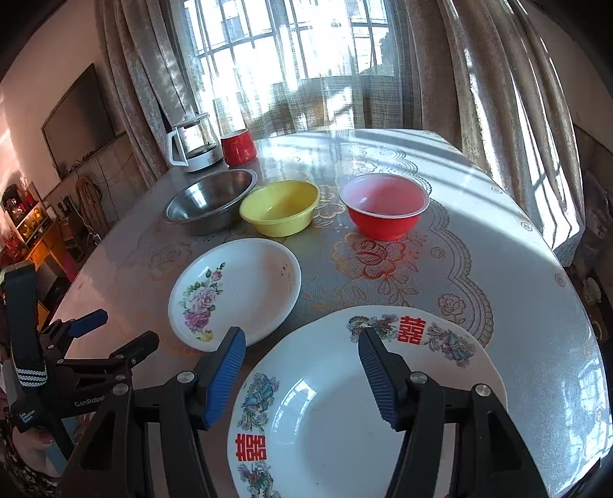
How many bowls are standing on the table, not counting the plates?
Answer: There are three bowls on the table.
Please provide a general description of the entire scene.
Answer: The photograph shows a table with a shiny, floral-patterned covering, set with decorated white plates, bowls, a red mug and a white and silver jug-like vessel. Black gripper arms with blue tips extend into the foreground. Behind the table, sunlight enters through a curtained window, and a dark screen is mounted on the wall to the left.
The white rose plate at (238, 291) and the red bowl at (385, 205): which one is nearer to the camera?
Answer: white rose plate
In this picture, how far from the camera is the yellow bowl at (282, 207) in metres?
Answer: 0.367
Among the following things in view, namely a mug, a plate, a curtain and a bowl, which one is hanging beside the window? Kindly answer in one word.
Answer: Curtain
